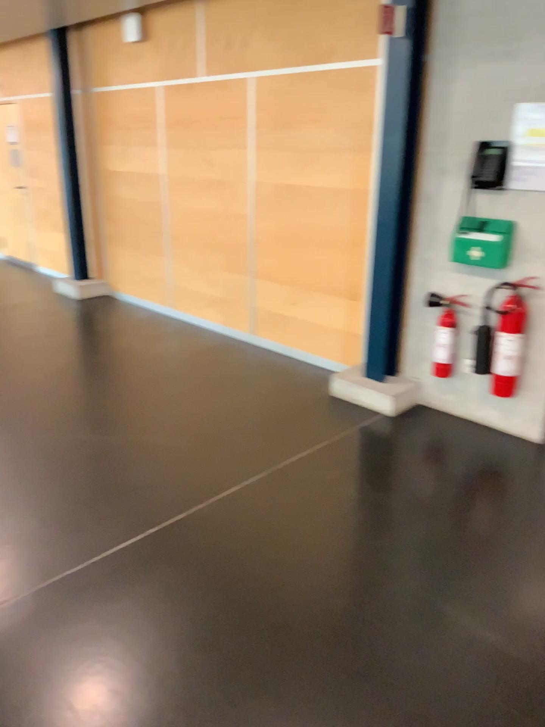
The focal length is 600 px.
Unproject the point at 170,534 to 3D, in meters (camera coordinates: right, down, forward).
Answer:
(-0.44, 0.77, 2.59)

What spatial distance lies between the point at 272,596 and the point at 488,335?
6.75 feet

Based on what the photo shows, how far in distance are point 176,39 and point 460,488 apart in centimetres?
400

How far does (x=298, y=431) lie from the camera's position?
354 centimetres

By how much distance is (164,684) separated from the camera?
1.87m

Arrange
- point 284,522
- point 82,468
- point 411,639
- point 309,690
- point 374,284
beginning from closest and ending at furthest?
point 309,690 → point 411,639 → point 284,522 → point 82,468 → point 374,284

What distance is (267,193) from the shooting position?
4574 mm

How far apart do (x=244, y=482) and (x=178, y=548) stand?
0.58m

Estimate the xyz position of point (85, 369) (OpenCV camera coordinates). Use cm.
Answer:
(-138, 10, 443)

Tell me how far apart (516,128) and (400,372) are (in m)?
1.57

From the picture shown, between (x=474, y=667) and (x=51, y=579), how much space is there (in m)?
1.55

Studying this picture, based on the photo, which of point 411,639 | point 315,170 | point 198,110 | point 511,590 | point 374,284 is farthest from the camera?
point 198,110

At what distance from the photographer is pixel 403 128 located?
3451mm

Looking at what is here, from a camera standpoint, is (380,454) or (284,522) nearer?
(284,522)

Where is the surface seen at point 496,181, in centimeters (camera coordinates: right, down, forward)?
(122, -94, 324)

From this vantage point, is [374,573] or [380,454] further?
[380,454]

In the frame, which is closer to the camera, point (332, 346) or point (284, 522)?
point (284, 522)

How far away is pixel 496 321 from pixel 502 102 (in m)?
1.15

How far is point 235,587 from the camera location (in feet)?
7.49

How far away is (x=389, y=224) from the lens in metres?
3.60

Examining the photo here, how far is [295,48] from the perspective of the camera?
397 cm

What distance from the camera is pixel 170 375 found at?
436 cm

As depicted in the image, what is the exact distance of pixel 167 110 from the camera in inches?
195
